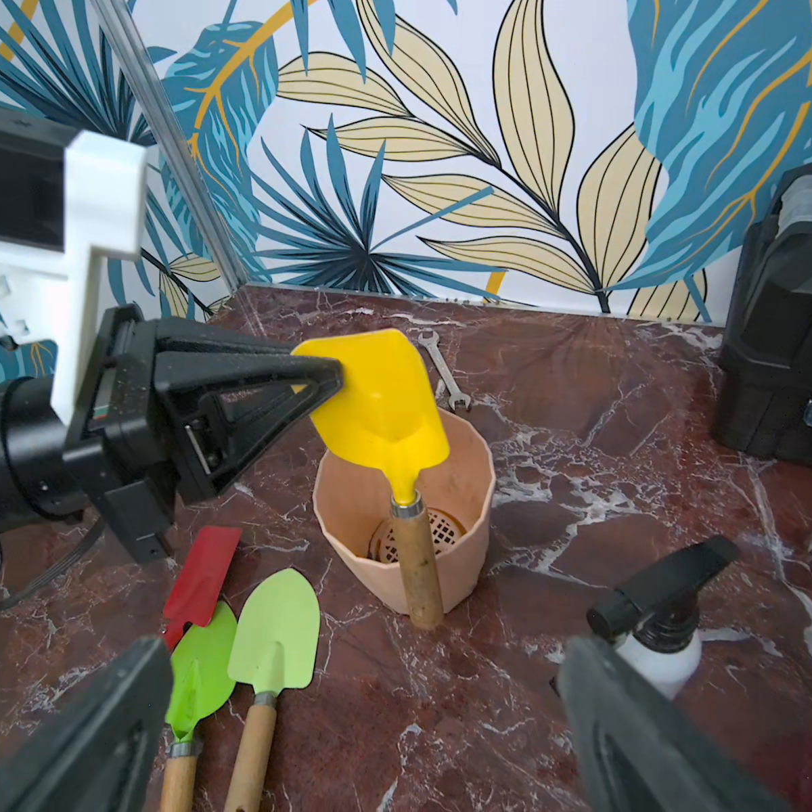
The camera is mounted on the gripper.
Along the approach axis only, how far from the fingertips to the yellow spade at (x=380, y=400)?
5.6 inches.
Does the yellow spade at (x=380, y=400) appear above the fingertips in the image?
Yes.
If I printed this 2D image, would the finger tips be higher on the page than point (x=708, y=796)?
Yes.
